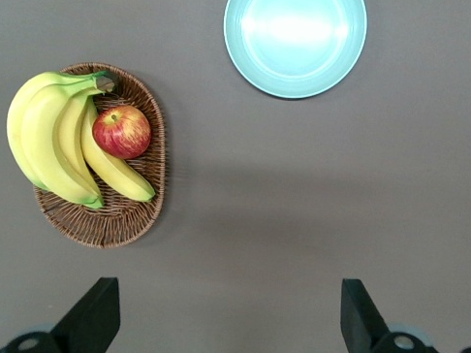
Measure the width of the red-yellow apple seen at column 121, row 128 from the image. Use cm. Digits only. 7.7
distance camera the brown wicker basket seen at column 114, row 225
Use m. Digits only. 0.591
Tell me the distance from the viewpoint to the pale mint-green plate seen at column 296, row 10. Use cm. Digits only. 53.4
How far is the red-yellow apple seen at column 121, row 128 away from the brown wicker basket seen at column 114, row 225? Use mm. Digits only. 176
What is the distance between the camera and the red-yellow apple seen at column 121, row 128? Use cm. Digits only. 50.8
